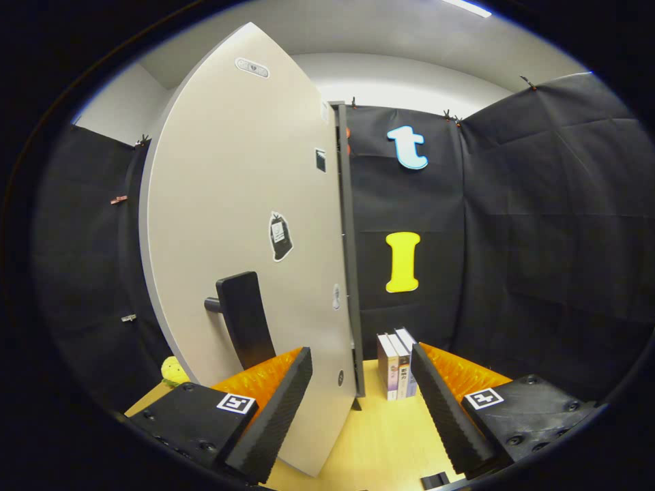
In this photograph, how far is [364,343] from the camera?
897 millimetres

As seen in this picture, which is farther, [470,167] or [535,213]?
[470,167]

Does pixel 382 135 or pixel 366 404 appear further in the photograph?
pixel 382 135

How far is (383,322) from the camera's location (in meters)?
0.90

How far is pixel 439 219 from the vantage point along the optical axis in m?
0.89

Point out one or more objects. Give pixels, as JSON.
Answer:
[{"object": "door", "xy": [245, 224]}, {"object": "tabletop", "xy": [381, 436]}]

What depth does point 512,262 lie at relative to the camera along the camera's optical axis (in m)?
0.66

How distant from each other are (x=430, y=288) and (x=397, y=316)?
21.0cm

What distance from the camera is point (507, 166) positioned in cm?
63.4

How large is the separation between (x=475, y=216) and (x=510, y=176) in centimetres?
27.2

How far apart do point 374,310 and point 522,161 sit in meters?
0.95

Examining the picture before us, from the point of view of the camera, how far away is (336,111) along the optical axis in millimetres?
397

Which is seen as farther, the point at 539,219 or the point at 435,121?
the point at 435,121

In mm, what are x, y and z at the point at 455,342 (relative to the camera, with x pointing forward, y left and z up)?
(895, -631, -567)

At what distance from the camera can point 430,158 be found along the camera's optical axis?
2.864ft

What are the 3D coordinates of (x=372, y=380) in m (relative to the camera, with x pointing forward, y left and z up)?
(0.653, -0.144, -0.558)

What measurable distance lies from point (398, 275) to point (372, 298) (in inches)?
6.08

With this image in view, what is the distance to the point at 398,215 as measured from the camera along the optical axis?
88.2 centimetres
